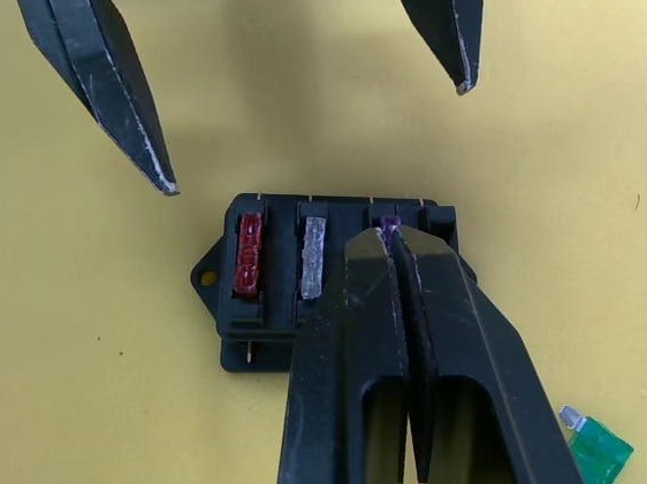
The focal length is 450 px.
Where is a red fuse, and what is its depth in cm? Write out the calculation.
Location: (251, 222)
Opposite edges: (245, 297), (251, 213)
Size in the image = sqrt((251 - 245)^2 + (297 - 213)^2) = 84 px
Real size: about 2.2 cm
Distance = focal length * real size / size in the image = 450 * 2.2 / 84 = 11.8 cm
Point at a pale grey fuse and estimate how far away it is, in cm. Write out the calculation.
Location: (313, 254)
Opposite edges: (310, 298), (315, 217)
Size in the image = sqrt((315 - 310)^2 + (298 - 217)^2) = 81 px
Real size: about 2.2 cm
Distance = focal length * real size / size in the image = 450 * 2.2 / 81 = 12.2 cm
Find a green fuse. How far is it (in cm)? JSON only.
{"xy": [602, 454], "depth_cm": 11.5}
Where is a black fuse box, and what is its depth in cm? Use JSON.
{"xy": [259, 323], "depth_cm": 11.4}
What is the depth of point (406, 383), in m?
0.058
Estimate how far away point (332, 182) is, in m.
0.144
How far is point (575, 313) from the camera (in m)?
0.131
